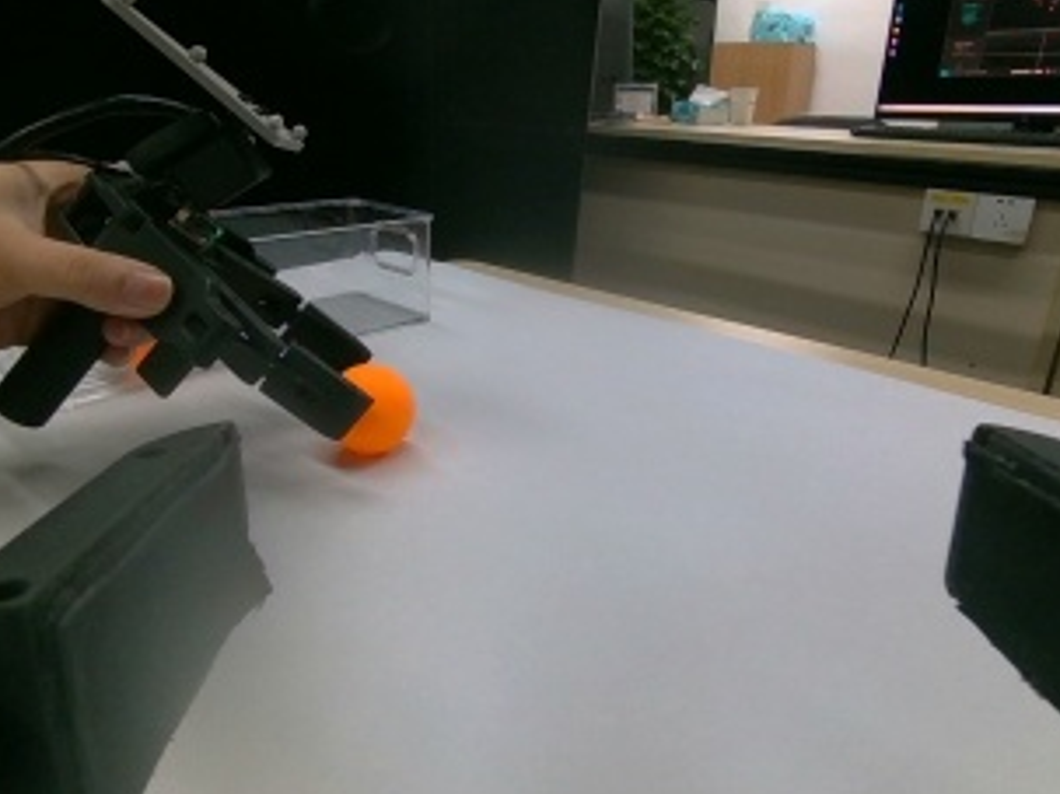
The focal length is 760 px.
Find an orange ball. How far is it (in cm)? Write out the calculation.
Position in the image: (383, 428)
Edge pixels: (376, 454), (380, 366)
Size in the image = sqrt((380 - 376)^2 + (454 - 366)^2) = 88 px
Actual size ≈ 3.8 cm
Depth = focal length * actual size / size in the image = 760 * 3.8 / 88 = 32.8 cm
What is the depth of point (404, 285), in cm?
51.3
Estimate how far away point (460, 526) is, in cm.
28.9
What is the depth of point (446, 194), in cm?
111.7
